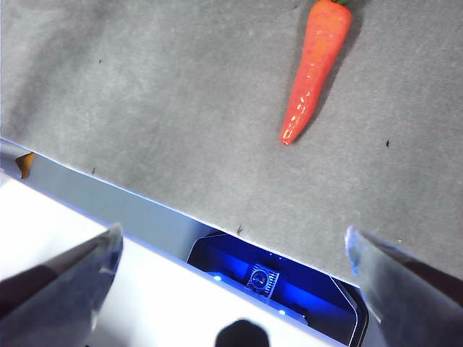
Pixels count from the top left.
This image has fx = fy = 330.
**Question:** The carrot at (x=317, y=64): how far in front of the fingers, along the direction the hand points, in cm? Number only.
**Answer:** 20.6

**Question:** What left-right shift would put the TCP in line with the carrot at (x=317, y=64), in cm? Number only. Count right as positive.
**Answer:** +7.6

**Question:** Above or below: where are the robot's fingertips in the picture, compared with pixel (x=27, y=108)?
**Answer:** below

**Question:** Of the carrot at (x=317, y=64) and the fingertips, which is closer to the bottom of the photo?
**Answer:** the fingertips

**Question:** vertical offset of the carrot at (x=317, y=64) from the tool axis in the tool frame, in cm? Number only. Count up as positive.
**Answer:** +5.6

